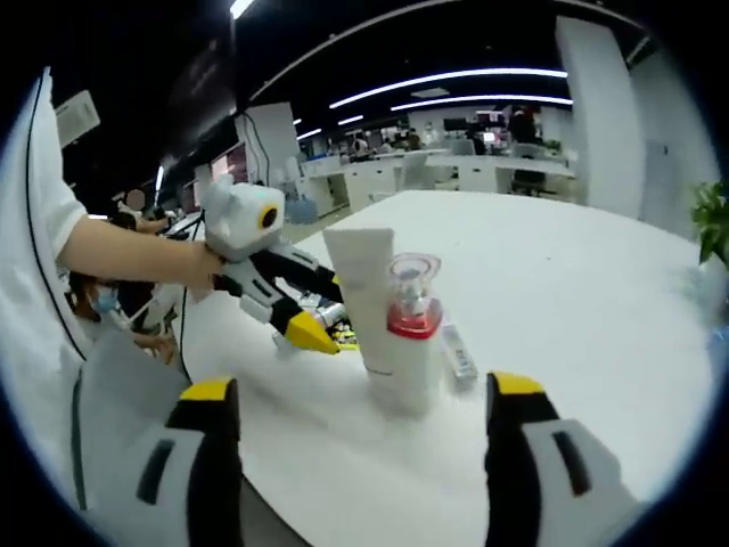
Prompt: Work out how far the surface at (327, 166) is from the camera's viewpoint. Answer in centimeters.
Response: Looks like 348.5 cm.

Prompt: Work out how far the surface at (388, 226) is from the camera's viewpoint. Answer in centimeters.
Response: Looks like 73.6 cm.

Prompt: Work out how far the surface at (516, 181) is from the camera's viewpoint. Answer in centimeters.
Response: Looks like 253.7 cm.

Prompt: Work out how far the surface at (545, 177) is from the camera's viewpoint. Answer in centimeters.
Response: Looks like 226.9 cm.

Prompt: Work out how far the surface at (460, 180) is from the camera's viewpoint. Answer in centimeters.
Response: Looks like 208.3 cm.

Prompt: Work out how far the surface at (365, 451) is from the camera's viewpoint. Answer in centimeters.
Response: Looks like 18.7 cm.

